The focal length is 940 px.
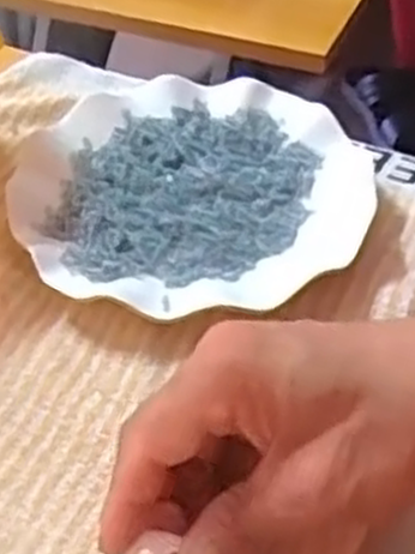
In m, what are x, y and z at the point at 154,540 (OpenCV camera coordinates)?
(-0.019, 0.090, 0.329)

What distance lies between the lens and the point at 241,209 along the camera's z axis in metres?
0.49

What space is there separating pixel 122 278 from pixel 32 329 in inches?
1.90

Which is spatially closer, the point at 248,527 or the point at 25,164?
the point at 248,527

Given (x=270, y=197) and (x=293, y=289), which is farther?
(x=270, y=197)

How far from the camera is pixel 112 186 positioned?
0.49 metres

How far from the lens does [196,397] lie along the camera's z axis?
1.014ft

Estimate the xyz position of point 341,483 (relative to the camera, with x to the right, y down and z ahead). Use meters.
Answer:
(0.040, 0.063, 0.301)

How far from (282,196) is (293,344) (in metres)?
0.20

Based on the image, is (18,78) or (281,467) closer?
(281,467)

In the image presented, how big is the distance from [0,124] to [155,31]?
166mm

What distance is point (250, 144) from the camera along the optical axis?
1.694 feet

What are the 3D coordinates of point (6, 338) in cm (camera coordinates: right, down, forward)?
(-9.3, 2.9, 43.4)

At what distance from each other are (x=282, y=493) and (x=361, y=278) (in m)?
0.16

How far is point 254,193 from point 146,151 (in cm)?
6.6

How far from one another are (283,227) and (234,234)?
2.6 cm

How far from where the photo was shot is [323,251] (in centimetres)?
45.6

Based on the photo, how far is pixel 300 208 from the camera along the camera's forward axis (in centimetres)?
48.7

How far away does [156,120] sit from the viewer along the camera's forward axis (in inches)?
20.86

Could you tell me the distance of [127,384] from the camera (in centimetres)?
41.5

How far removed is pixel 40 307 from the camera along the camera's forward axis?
44.5cm

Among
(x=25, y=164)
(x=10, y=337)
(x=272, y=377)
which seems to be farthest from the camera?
(x=25, y=164)

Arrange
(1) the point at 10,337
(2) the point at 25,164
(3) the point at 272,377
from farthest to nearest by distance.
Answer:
1. (2) the point at 25,164
2. (1) the point at 10,337
3. (3) the point at 272,377
